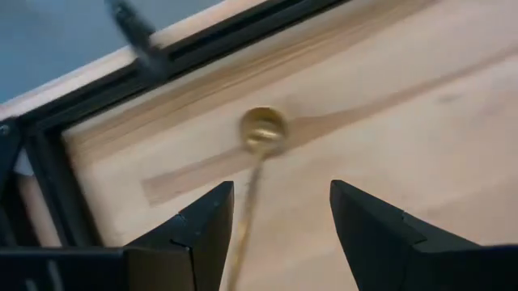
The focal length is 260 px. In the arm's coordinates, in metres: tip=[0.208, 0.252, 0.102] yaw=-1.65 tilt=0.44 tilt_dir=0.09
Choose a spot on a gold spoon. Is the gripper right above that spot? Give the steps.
Gold spoon: at (263, 126)
Where the gripper would land: (283, 181)
Error right in the image ≈ -0.016 m
Error up in the image ≈ 0.044 m
Image right, in the arm's axes = (cos(yaw), sin(yaw)) = (cos(-1.65), sin(-1.65)) = (-0.079, -0.997)
Image up, in the arm's axes = (-sin(yaw), cos(yaw)) = (0.997, -0.079)
Move = error right × image right + error up × image up = -0.016 × (-0.079, -0.997) + 0.044 × (0.997, -0.079) = (0.045, 0.012) m
Target = tip + move = (0.208, 0.252) + (0.045, 0.012) = (0.253, 0.264) m
Length of the move = √(0.045² + 0.012²) = 0.047 m
Lined up (within 0.02 m)? 0.047 ≥ 0.02, so no
